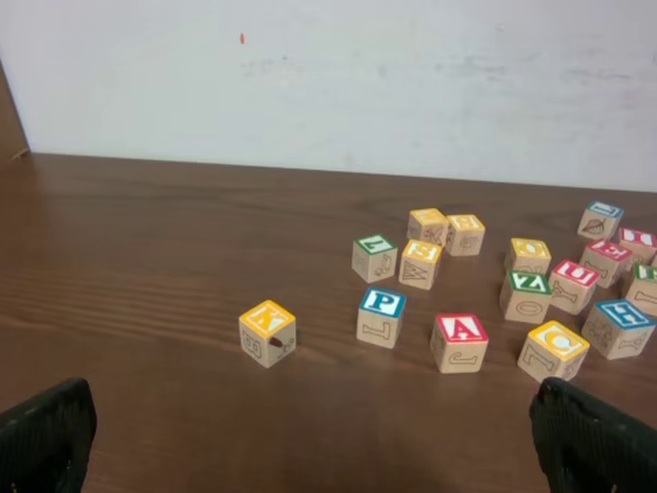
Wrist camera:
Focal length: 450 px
Query: Out of pixel 496,307 and pixel 548,182, which is closer in? Return JSON.
Result: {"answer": "pixel 496,307"}
Query: Is the separation between pixel 145,182 and the camera under 1300mm? Return JSON.
Result: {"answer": true}
Query: Which has the larger depth value, pixel 275,364 or pixel 201,212? Return JSON.
Result: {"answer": "pixel 201,212"}
Query: Pixel 571,416 and pixel 607,148: which one is nearer to the camera? Return JSON.
Result: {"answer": "pixel 571,416"}
